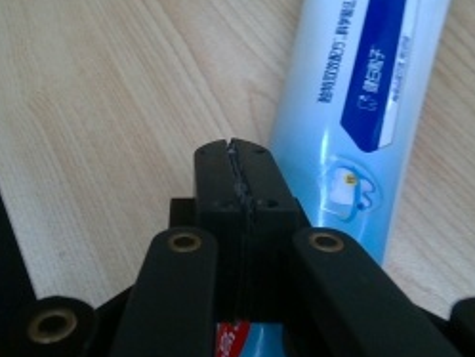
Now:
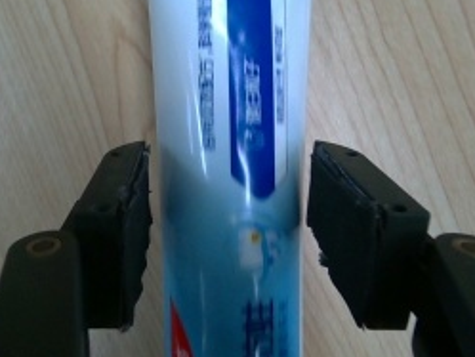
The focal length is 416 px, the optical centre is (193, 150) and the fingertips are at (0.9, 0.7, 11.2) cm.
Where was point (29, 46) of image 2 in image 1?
[178, 111]
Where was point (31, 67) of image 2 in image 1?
[181, 126]
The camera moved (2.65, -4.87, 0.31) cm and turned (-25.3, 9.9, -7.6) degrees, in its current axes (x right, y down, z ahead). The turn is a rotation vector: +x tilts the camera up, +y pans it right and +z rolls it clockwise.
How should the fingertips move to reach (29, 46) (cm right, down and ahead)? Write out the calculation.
Same point in image 1: (178, 111)
Lens distortion: small
Without the rotation = (178, 111) rotated by (25.3, -9.9, 7.6) degrees = (116, -107)
Disparity in y = -107 - 46 = -153 px
Pixels from centre = -107 - 150 = -257 px
Depth = (focal length × move down - pixels from centre × move ahead) / disparity = (416 × (-4.87) - (-257) × 0.31) / (-153) = (-2025.92 - (-79.67)) / (-153) = -1946.25 / (-153) = 12.7 cm
Right of the camera = (x - centre x) × depth / focal length = (29 - 193) × 12.7 / 416 = -5.0 cm
Down from the camera = (y - centre y) × depth / focal length = (46 - 150) × 12.7 / 416 = -3.2 cm
From the fingertips = (right, down, depth) - fingertips = (-5.0, -3.2, 12.7) - (0.9, 0.7, 11.2) = (-5.9, -3.9, 1.5) cm
Would the fingertips close on that exact spot? no
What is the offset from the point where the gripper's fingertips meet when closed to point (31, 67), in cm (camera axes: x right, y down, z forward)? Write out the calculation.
Same point in image 1: (181, 126)
Lens distortion: small
Without the rotation = (181, 126) rotated by (25.3, -9.9, 7.6) degrees = (118, -87)
Disparity in y = -87 - 67 = -154 px
Pixels from centre = -87 - 150 = -237 px
Depth = (focal length × move down - pixels from centre × move ahead) / disparity = (416 × (-4.87) - (-237) × 0.31) / (-154) = (-2025.92 - (-73.47)) / (-154) = -1952.45 / (-154) = 12.7 cm
Right of the camera = (x - centre x) × depth / focal length = (31 - 193) × 12.7 / 416 = -4.9 cm
Down from the camera = (y - centre y) × depth / focal length = (67 - 150) × 12.7 / 416 = -2.5 cm
From the fingertips = (right, down, depth) - fingertips = (-4.9, -2.5, 12.7) - (0.9, 0.7, 11.2) = (-5.8, -3.2, 1.5) cm
Would the fingertips close on that exact spot? no
